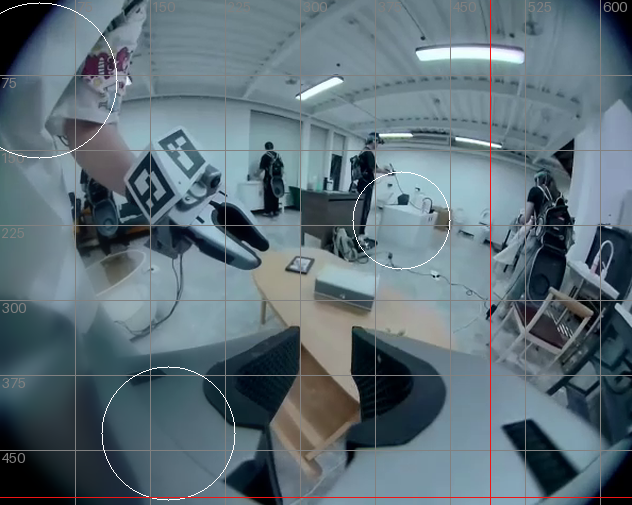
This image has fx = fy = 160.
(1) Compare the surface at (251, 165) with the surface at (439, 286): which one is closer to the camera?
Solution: The surface at (439, 286).
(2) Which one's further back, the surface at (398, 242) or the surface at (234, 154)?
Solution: The surface at (234, 154).
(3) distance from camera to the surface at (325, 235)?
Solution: 1.90 meters.
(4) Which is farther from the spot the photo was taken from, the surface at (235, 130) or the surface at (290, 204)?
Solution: The surface at (290, 204).
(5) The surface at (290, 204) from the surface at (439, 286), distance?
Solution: 4.13 meters.
